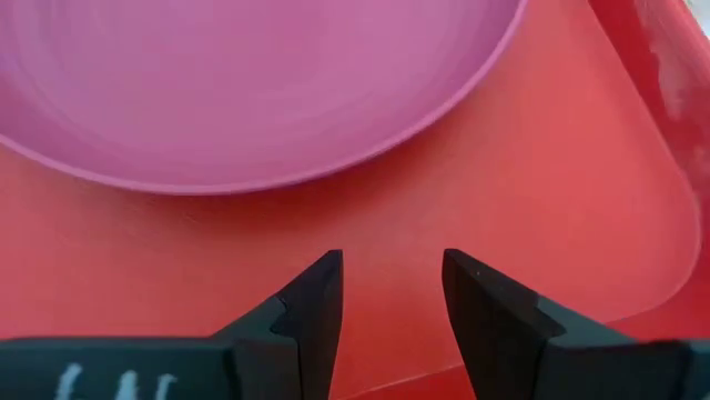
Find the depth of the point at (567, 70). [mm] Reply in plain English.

The point at (567, 70) has a depth from the camera of 172 mm.

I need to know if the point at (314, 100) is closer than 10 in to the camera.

Yep

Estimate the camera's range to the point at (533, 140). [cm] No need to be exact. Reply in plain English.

Relative to the camera, the point at (533, 140) sits at a depth of 16 cm.

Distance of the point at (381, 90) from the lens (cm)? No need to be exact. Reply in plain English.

The camera sees the point at (381, 90) at a depth of 16 cm.

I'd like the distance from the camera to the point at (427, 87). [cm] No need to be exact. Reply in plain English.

The z-distance from the camera to the point at (427, 87) is 15 cm.

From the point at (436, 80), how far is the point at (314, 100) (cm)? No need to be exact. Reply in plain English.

The straight-line distance between the point at (436, 80) and the point at (314, 100) is 5 cm.

